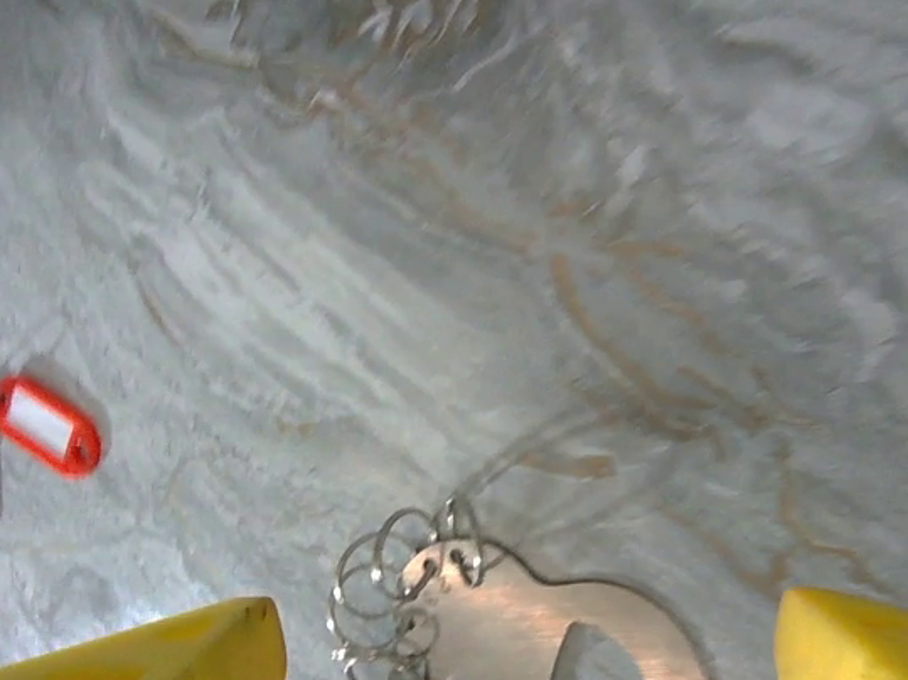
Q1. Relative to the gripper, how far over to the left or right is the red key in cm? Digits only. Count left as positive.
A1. 16.6

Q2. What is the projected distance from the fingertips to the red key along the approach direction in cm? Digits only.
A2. 12.5

